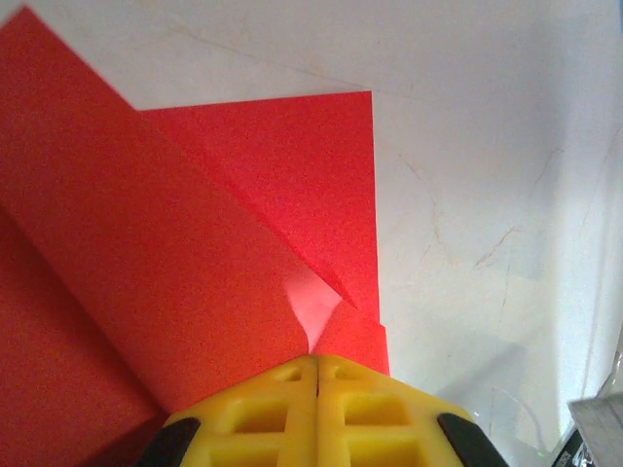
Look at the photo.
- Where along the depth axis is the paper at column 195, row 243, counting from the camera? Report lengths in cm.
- 7 cm.
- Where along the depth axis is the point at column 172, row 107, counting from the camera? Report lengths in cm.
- 6 cm.
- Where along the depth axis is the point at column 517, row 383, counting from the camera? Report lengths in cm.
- 22 cm.
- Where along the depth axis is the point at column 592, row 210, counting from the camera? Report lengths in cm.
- 27 cm.
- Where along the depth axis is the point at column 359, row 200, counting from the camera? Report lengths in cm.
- 9 cm.
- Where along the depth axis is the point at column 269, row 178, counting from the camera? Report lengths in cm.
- 7 cm.
